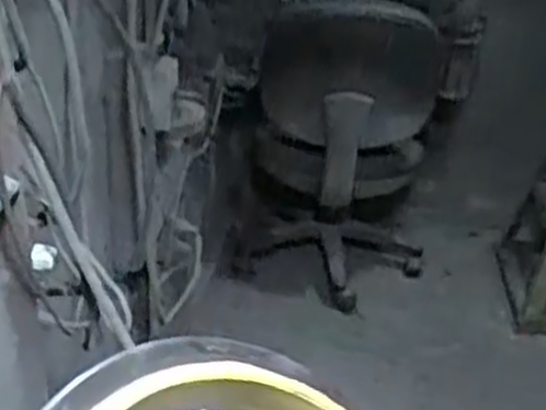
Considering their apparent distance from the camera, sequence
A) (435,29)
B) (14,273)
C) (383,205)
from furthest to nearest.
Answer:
(383,205) → (435,29) → (14,273)

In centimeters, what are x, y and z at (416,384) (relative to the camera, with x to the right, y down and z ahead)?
(29.5, 37.1, 180.0)

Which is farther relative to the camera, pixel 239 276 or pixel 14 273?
pixel 239 276

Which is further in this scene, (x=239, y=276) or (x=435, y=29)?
(x=239, y=276)

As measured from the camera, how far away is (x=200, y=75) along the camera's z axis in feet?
5.26

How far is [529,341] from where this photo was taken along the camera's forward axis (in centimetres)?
196.2

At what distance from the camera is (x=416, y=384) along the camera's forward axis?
5.904 ft

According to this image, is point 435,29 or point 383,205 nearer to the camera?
point 435,29

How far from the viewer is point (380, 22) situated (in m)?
1.80

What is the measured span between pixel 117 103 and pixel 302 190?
881 mm

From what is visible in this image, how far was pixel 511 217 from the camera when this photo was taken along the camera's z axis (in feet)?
7.48

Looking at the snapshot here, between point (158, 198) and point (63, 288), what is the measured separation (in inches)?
21.84

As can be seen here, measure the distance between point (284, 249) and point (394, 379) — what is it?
442mm

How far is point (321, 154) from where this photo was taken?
75.07 inches

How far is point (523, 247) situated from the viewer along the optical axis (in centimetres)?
208.7

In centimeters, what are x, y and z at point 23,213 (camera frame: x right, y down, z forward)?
(-22.7, 0.7, 78.4)

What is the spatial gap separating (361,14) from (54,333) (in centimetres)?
111.6

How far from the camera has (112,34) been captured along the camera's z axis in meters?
1.18

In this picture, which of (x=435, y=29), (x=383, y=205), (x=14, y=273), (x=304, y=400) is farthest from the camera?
(x=383, y=205)

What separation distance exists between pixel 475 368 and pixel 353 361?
0.932 feet

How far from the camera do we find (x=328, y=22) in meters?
1.81

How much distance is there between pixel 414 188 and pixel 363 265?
214 mm

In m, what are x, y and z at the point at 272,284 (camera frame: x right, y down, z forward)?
(-0.002, 0.191, 2.090)
